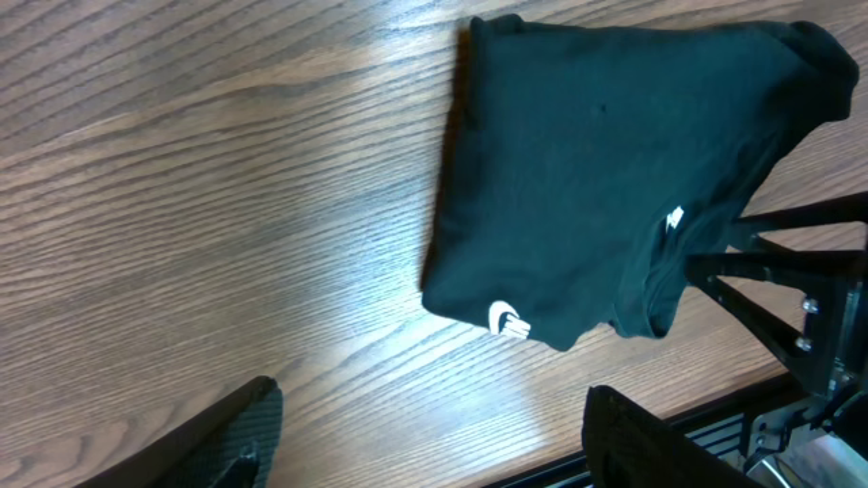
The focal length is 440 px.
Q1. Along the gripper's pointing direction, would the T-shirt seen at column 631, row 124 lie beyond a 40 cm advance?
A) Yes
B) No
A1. B)

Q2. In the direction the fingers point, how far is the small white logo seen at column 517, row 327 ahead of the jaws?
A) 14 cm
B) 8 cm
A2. A)

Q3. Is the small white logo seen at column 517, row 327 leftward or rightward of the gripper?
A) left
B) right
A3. B)

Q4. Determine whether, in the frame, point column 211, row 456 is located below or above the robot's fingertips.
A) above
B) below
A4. B)

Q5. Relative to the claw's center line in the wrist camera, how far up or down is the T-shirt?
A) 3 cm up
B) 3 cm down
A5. A)

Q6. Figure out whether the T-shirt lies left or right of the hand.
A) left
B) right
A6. B)

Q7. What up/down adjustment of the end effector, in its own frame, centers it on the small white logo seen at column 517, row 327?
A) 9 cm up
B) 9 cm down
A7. B)

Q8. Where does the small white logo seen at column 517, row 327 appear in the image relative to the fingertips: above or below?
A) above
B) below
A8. A)

